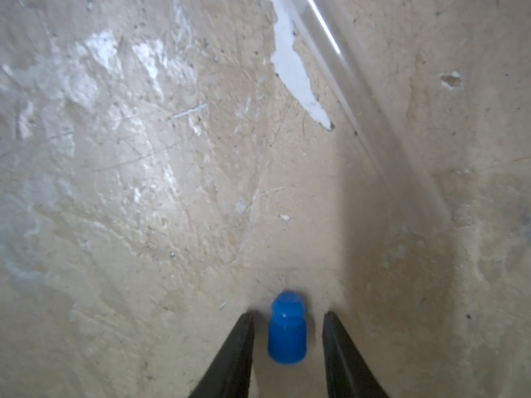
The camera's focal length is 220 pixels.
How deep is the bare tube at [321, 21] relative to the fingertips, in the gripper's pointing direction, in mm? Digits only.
36
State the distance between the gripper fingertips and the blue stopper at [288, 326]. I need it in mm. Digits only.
11
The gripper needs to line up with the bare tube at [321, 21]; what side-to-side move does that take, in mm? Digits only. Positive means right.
+11
